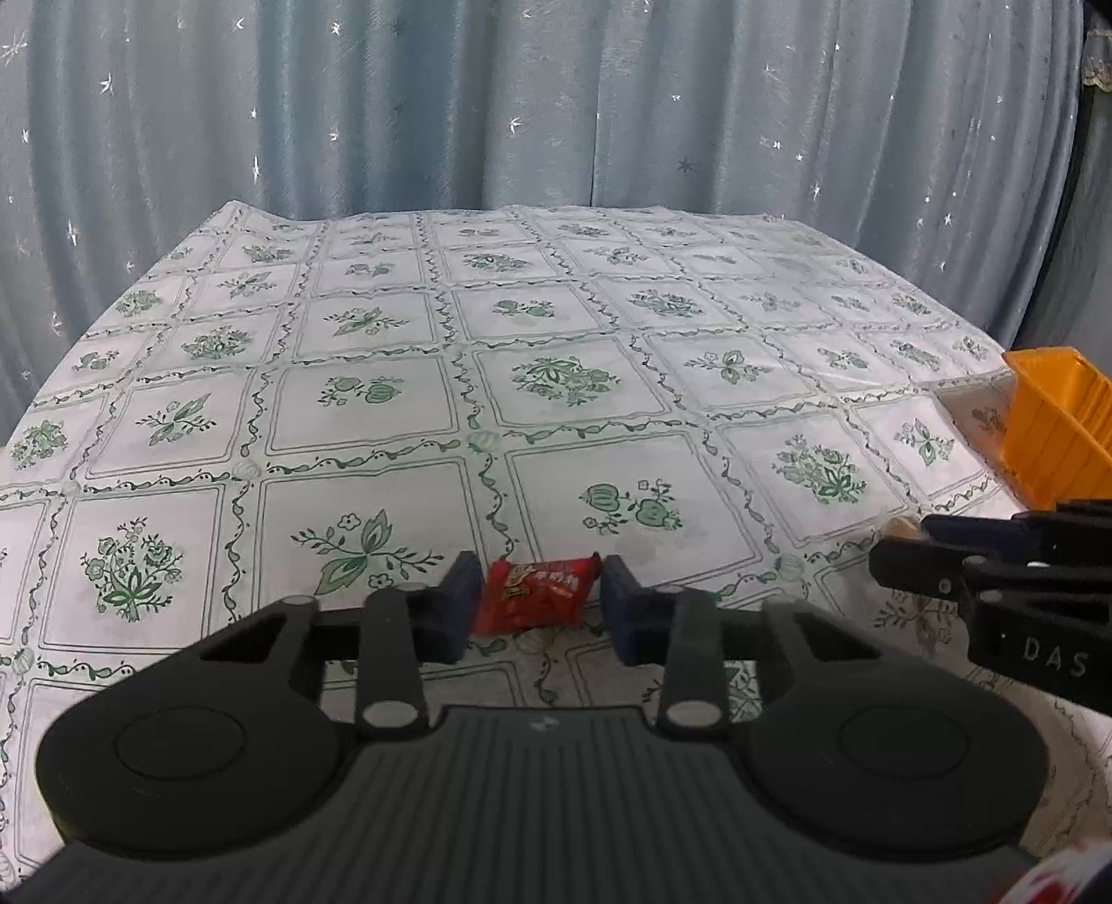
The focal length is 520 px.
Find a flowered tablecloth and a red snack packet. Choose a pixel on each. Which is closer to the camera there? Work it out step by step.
Flowered tablecloth: pixel (557, 390), depth ≈ 25.4 cm
Red snack packet: pixel (536, 599), depth ≈ 15.4 cm
Comparison: 15.4 < 25.4
Closer: red snack packet
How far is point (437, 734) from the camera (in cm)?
5.6
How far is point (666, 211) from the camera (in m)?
0.572
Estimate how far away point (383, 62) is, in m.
0.447
